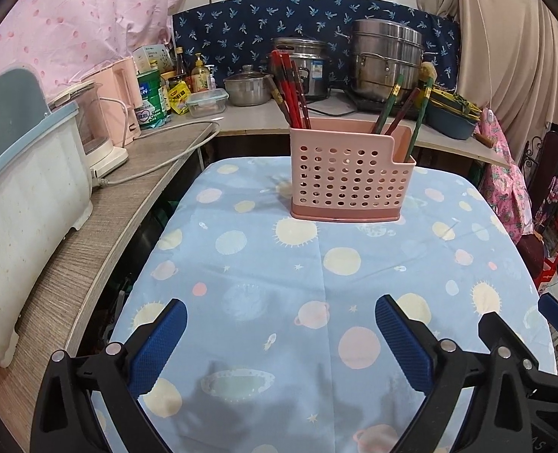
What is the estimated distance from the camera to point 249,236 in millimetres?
339

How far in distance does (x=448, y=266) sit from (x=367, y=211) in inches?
6.14

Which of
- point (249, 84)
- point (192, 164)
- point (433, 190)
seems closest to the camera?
point (433, 190)

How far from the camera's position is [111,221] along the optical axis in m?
0.282

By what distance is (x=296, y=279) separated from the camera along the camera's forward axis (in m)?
0.281

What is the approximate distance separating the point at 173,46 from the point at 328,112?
90.8 centimetres

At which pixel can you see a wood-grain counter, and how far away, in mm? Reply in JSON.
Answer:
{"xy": [101, 227], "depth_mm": 274}

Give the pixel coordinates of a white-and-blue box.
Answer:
[22, 197]

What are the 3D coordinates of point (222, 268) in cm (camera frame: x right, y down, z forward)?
(-7.4, 5.5, 29.7)

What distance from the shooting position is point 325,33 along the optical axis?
0.775 meters

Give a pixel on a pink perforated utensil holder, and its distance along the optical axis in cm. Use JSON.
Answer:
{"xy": [348, 180], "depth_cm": 30.8}

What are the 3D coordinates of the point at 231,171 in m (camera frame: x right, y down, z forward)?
(-0.102, -0.120, 0.485)

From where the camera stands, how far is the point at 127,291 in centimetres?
42.4

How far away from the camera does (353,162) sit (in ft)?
0.946

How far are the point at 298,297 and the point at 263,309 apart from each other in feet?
0.143

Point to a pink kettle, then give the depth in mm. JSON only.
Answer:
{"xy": [120, 94], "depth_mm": 426}

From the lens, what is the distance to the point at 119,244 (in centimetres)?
25.4

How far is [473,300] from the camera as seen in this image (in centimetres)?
22.7

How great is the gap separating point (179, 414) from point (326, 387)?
0.153 metres

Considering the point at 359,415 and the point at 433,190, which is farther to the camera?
the point at 433,190

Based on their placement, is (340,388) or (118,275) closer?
(340,388)

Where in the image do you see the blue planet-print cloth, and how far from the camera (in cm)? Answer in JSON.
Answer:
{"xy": [279, 287], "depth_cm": 27.4}
